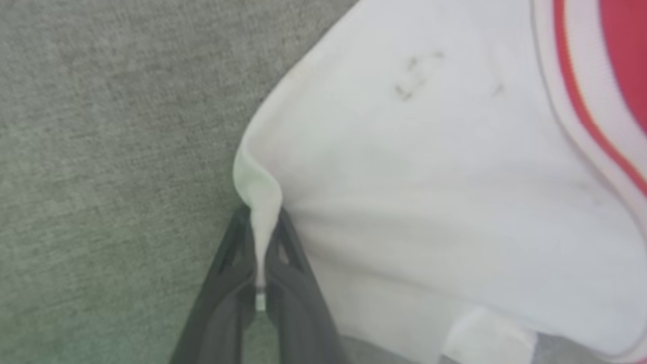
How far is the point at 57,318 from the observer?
0.263 ft

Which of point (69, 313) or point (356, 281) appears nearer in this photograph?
point (69, 313)

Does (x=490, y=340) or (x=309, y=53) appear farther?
(x=490, y=340)

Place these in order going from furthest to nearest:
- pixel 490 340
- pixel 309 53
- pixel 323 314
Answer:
pixel 490 340, pixel 309 53, pixel 323 314

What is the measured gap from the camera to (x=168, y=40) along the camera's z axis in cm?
8.2

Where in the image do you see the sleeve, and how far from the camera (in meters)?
(455,217), 0.109 meters

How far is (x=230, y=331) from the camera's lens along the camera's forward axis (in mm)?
64

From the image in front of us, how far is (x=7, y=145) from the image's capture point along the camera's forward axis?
2.92 inches

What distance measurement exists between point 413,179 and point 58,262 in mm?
94

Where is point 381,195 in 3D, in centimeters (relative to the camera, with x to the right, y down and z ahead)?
(1.5, 0.4, 10.3)

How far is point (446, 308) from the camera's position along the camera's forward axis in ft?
0.37

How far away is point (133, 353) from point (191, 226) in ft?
0.12

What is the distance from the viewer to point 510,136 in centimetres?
11.2

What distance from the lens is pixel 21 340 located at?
3.08 inches

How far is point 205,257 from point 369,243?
0.04 m

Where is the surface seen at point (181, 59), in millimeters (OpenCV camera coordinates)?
(-34, -29, 83)

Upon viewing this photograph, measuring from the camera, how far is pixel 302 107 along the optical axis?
9.5cm

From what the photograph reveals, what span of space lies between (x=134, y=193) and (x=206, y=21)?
0.147 feet
